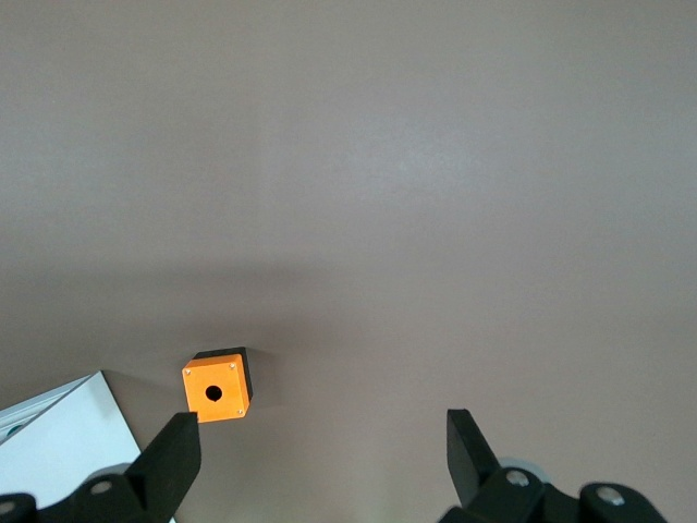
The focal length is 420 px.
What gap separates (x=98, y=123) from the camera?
0.55 meters

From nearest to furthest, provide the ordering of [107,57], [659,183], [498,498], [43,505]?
[498,498] → [43,505] → [107,57] → [659,183]

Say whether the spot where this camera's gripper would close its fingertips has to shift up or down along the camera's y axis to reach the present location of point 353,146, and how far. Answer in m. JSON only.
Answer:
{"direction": "up", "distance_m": 0.218}

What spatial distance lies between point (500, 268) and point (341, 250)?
229 mm

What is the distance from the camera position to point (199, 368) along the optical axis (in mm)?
544

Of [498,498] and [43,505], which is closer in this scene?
[498,498]

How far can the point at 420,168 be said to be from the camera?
0.58 metres

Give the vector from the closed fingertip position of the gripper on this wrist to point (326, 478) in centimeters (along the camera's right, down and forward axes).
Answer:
(-2.7, 26.9, 47.5)

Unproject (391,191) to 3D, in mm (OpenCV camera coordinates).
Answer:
(56, -99, 582)

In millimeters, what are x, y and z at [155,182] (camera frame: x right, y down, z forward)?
(-265, -109, 567)

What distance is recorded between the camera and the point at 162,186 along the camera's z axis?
1.864ft

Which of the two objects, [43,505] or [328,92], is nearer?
[43,505]

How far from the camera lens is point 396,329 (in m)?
0.61

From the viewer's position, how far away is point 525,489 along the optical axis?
0.325 feet

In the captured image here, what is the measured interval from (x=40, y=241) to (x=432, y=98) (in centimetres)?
56.8

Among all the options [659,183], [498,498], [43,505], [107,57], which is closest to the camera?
[498,498]

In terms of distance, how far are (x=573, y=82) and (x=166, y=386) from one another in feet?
2.34

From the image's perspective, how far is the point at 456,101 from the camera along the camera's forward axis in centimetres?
56.8

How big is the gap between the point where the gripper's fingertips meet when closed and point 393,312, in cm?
44.8

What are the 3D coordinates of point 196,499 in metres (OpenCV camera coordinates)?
(-0.235, 0.359, 0.634)

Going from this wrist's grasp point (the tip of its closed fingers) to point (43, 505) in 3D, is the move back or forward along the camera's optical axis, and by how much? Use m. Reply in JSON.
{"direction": "forward", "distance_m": 0.259}

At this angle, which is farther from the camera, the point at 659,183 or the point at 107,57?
the point at 659,183

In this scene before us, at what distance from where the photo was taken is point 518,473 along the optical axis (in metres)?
0.10

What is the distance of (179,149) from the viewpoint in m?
0.56

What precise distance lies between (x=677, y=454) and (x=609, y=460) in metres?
0.11

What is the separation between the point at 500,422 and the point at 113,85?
723 mm

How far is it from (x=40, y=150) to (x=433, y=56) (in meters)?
0.54
